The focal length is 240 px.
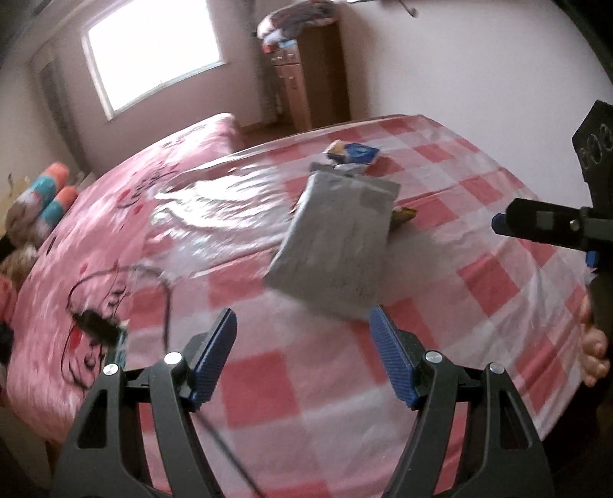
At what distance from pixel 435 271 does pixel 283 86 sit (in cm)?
208.2

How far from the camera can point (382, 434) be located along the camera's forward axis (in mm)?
115

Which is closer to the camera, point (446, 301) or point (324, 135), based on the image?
point (446, 301)

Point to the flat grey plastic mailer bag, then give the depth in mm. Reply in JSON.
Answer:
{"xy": [337, 245], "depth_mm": 193}

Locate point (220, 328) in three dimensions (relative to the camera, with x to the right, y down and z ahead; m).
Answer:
(-0.036, 0.034, 0.094)

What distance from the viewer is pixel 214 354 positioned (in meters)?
0.083

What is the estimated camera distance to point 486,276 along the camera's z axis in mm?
174

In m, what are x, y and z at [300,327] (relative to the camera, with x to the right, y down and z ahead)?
(-0.002, 0.062, 0.182)

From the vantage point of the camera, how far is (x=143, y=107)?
1701 mm

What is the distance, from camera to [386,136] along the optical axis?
374mm

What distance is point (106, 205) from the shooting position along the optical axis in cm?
73.9

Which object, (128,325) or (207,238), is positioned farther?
(207,238)

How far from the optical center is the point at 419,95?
2.524 feet

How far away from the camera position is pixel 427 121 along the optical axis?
0.395m

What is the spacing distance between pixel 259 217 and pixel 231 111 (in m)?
2.427

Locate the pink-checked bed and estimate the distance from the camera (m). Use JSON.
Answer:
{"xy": [478, 268], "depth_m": 0.182}

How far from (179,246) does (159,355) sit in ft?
0.467

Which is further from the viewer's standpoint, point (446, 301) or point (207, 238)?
point (207, 238)

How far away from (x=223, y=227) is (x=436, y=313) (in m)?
0.250
